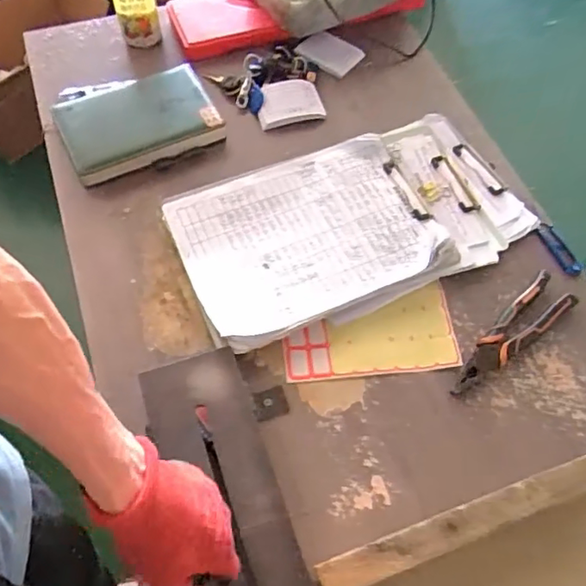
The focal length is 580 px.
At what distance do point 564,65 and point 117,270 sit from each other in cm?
171.9

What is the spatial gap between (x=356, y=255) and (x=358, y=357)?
11.8 centimetres

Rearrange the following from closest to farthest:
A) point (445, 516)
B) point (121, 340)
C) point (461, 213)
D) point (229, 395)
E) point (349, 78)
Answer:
1. point (445, 516)
2. point (229, 395)
3. point (121, 340)
4. point (461, 213)
5. point (349, 78)

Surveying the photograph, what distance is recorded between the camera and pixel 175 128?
2.526 feet

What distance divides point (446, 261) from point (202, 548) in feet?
1.351

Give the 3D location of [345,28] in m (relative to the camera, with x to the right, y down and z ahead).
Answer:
(0.076, -0.386, 0.844)

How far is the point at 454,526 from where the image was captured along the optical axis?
50.8cm

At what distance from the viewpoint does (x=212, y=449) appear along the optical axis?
55.6cm

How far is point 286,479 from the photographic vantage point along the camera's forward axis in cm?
58.8

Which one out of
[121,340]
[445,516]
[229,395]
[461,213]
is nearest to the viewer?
[445,516]

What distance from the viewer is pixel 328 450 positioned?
1.968 feet

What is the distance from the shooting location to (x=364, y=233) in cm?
68.1

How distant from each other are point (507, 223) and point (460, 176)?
8.8cm

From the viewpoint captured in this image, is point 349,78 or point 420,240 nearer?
point 420,240

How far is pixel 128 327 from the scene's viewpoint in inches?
26.14

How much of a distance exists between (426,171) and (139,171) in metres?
0.375

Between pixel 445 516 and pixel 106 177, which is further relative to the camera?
pixel 106 177

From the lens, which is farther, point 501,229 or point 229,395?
point 501,229

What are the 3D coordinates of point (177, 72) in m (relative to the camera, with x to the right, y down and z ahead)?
(-0.162, -0.307, 0.805)

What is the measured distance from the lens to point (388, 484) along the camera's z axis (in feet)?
1.911

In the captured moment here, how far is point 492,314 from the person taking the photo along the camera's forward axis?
0.665 m

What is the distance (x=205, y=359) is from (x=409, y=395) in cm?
22.3

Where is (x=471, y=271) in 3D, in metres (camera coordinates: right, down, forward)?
(0.212, -0.026, 0.686)
